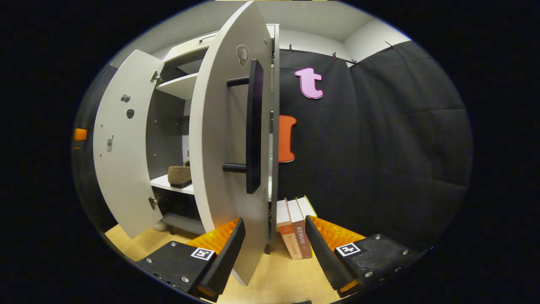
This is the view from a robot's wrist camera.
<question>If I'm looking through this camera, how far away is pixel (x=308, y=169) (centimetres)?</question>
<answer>86.4</answer>
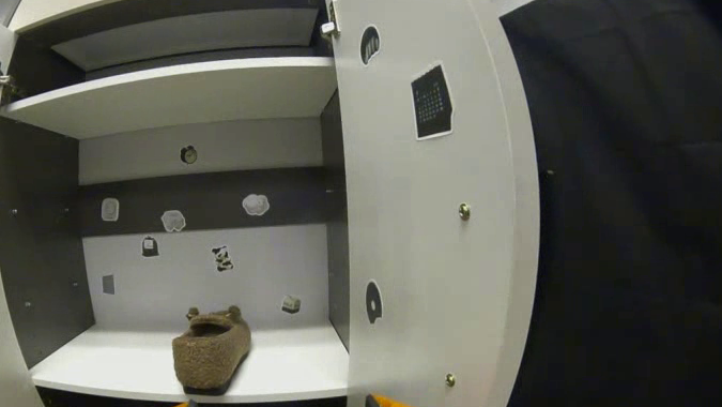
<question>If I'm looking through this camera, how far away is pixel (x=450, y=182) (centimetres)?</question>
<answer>17.4</answer>
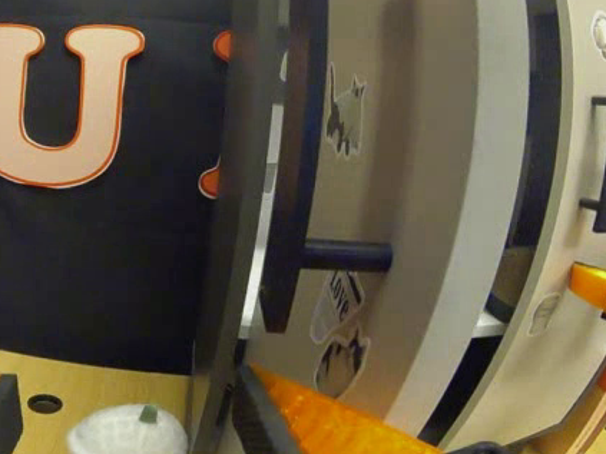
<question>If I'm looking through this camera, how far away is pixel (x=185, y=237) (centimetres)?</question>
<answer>76.4</answer>
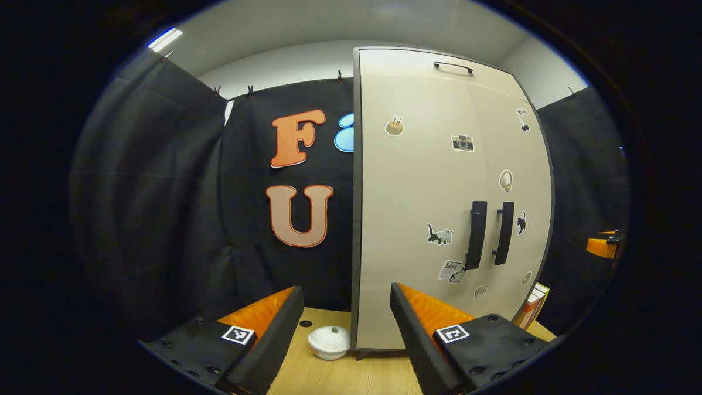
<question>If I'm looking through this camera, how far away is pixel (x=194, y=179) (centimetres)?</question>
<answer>62.4</answer>
